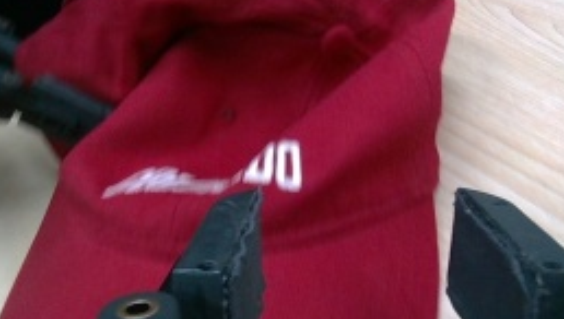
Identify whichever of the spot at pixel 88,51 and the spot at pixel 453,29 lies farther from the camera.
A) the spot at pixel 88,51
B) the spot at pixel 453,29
B
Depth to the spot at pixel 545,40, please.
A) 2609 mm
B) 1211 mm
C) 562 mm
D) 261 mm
D
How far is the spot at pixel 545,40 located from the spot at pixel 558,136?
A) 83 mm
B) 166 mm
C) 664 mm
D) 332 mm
A
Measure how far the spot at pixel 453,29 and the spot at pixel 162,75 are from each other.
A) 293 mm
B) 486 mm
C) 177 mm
C
